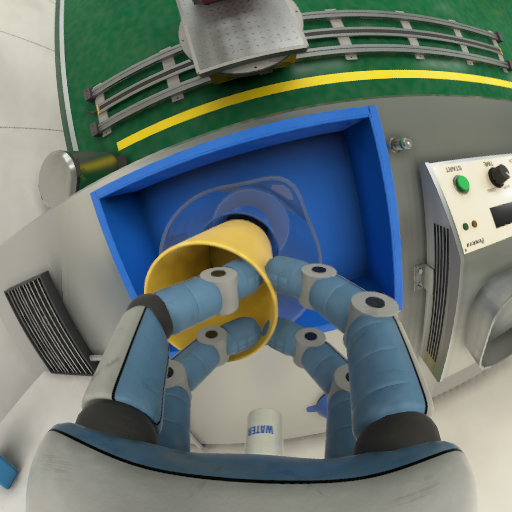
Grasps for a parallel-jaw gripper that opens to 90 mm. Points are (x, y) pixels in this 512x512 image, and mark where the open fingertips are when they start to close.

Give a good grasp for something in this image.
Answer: [[379, 136], [414, 152]]

